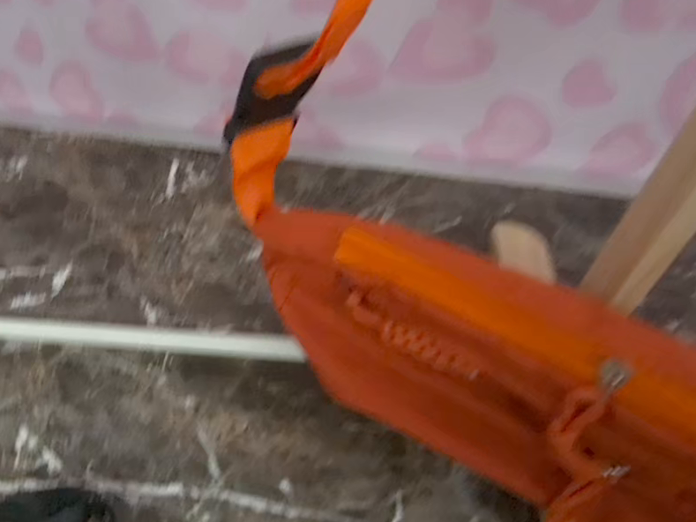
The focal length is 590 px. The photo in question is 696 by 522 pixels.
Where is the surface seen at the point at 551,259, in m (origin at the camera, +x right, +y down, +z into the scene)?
(0.129, 0.004, 0.487)

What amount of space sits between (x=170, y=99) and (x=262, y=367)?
0.907 ft

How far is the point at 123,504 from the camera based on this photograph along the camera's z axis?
333mm

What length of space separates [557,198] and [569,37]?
10.1cm

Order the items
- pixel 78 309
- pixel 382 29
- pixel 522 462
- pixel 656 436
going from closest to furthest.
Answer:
pixel 656 436 < pixel 522 462 < pixel 78 309 < pixel 382 29

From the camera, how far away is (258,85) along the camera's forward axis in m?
0.297

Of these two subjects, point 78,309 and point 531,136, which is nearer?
point 78,309

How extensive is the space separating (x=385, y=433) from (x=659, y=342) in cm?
14.9

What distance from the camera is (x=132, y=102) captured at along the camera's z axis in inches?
21.96

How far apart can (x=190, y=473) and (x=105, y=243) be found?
201 millimetres

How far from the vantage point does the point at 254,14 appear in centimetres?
49.2

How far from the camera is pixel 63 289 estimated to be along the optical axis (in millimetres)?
426

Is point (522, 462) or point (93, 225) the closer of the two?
point (522, 462)

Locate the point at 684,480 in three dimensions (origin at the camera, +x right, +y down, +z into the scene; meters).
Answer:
(0.134, 0.090, 0.303)

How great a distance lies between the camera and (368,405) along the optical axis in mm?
355

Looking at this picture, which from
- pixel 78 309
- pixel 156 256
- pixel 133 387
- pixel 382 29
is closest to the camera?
pixel 133 387

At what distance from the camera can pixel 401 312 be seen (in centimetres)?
35.4

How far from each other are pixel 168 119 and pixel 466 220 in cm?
27.8

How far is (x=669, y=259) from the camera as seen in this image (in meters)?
0.319

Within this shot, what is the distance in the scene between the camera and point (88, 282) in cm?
43.2

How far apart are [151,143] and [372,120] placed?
0.625 ft

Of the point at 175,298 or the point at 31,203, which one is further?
the point at 31,203

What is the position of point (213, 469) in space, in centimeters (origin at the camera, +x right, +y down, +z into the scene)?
(-8.1, 12.1, 35.6)
